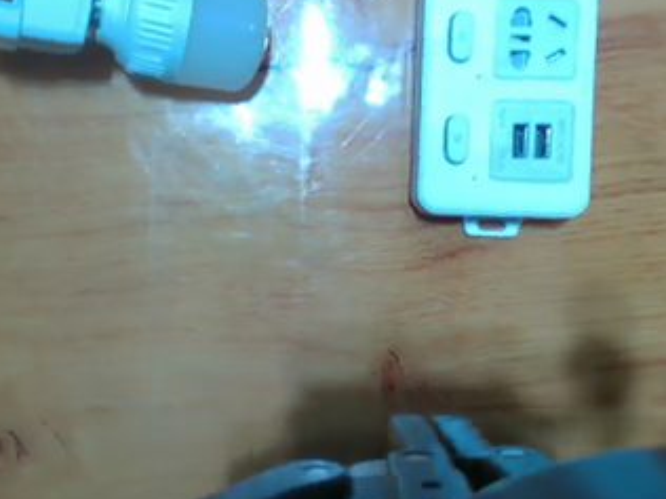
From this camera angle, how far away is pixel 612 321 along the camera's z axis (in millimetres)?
435

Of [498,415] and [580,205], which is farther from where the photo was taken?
[498,415]

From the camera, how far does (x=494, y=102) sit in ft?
1.296

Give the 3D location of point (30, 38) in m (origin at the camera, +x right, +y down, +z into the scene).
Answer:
(-0.116, -0.081, 0.356)

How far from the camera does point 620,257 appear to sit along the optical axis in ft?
1.421

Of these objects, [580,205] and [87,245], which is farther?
[87,245]

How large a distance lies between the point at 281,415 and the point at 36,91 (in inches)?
7.22

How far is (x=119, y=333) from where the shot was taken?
0.427 m

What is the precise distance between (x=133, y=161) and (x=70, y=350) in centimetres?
9.1

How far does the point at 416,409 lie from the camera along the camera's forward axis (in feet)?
1.422

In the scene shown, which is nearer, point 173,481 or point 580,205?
point 580,205

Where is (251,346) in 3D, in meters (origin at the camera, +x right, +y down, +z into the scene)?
(-0.037, 0.044, 0.429)

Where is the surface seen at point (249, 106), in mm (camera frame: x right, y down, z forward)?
(-37, -64, 424)

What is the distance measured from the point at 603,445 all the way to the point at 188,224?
0.210 meters

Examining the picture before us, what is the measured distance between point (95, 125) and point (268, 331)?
12.2 cm

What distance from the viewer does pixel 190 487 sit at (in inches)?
17.01

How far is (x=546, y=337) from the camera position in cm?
43.4

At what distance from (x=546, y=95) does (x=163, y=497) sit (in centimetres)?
24.3

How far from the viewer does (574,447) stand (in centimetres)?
43.7

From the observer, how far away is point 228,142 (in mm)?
424

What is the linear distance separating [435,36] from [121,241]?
0.164m
